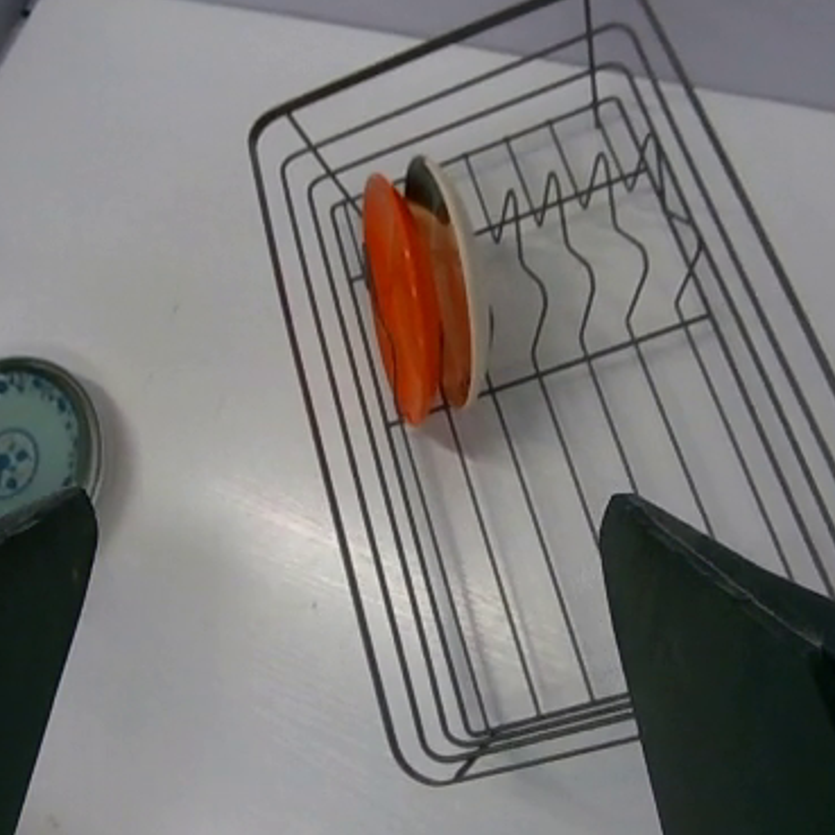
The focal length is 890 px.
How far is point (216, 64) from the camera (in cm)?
73.0
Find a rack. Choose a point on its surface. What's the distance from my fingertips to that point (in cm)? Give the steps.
Where the fingertips would meet: pixel (342, 512), depth ≈ 14.9 cm
Rack: pixel (661, 372), depth ≈ 54.4 cm
Ahead = object depth − fingertip depth = 54.4 − 14.9 = 39.5 cm
Right of the fingertips ≈ 18.0 cm
Down from the fingertips ≈ -3.5 cm
Total distance = √(ahead² + right² + down²) = √(39.5² + 18.0² + (-3.5)²) = 43.5 cm
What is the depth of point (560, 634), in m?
0.513
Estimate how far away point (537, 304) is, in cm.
57.9
